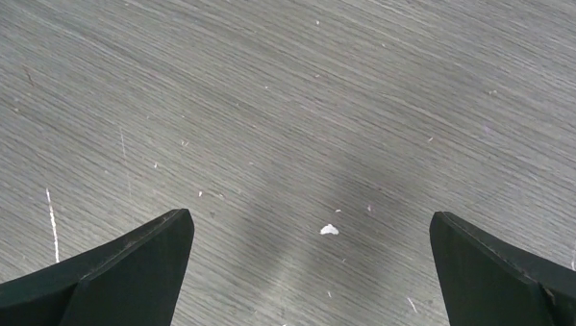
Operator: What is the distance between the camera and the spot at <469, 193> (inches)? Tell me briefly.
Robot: Relative to the camera, the spot at <469, 193> sits at a depth of 9.4 inches.
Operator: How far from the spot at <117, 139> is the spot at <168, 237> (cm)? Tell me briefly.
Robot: The straight-line distance between the spot at <168, 237> and the spot at <117, 139> is 16.5 centimetres.
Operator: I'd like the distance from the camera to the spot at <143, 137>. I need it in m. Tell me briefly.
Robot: The camera is separated from the spot at <143, 137> by 0.272 metres.
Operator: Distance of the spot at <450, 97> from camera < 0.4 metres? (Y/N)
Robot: Y.
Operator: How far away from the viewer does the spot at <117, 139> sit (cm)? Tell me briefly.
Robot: From the viewpoint of this photo, the spot at <117, 139> is 27.4 centimetres away.
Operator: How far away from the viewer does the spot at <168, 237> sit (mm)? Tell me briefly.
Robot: The estimated depth of the spot at <168, 237> from the camera is 131 millimetres.
